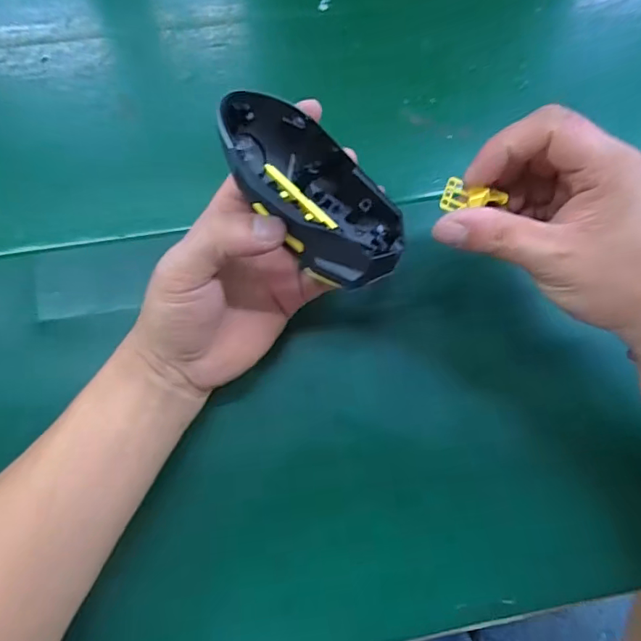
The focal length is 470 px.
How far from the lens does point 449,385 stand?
1.144 feet

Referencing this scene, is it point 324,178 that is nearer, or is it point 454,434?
point 324,178

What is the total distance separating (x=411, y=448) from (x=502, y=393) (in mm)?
82

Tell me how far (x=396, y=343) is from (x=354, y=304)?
0.042m

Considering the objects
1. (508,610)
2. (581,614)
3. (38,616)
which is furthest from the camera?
(581,614)

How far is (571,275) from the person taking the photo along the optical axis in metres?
0.249

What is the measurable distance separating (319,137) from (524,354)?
0.224 meters

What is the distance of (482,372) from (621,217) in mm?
154

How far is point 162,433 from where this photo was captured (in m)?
0.292

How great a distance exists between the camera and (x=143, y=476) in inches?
11.59

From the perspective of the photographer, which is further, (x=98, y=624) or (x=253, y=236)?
(x=98, y=624)

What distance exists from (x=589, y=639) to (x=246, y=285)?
45.3 centimetres

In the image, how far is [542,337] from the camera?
36.4 centimetres

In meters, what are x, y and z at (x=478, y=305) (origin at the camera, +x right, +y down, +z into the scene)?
(0.121, -0.011, 0.362)

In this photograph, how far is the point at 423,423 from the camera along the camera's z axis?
34.4 cm

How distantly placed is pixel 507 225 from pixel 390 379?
0.464ft

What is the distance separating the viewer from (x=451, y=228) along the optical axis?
252 millimetres

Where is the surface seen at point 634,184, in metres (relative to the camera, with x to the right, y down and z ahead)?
(0.154, -0.067, 0.232)

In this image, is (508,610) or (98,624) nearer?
(98,624)

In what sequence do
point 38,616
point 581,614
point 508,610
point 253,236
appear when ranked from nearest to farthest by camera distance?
point 253,236, point 38,616, point 508,610, point 581,614

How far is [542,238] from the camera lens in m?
0.247

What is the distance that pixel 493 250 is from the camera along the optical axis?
0.833 feet

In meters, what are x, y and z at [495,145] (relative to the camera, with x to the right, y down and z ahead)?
(0.091, -0.091, 0.245)
